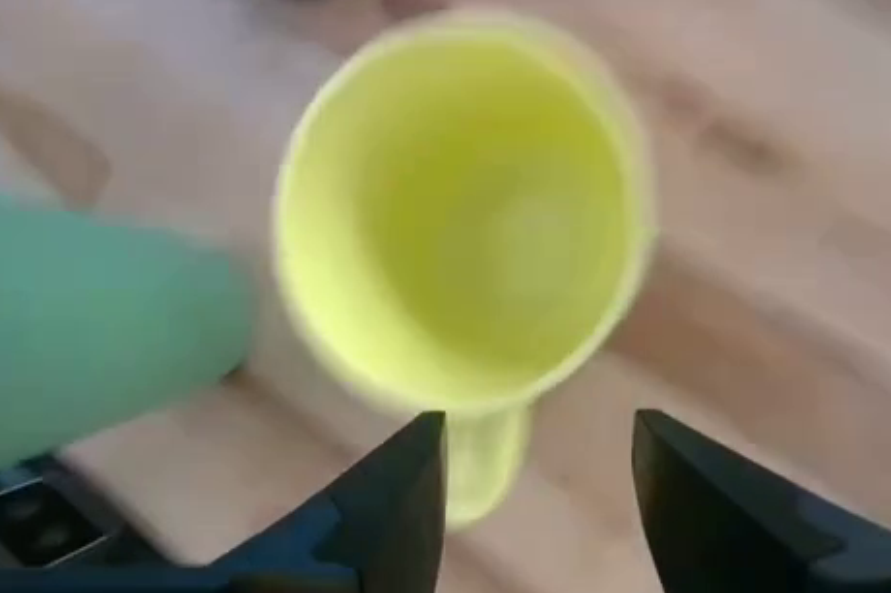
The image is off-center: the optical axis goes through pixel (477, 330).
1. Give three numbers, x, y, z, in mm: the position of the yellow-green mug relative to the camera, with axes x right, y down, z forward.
(-8, -41, 232)
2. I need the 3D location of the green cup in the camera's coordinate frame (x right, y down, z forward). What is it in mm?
(-113, -3, 162)
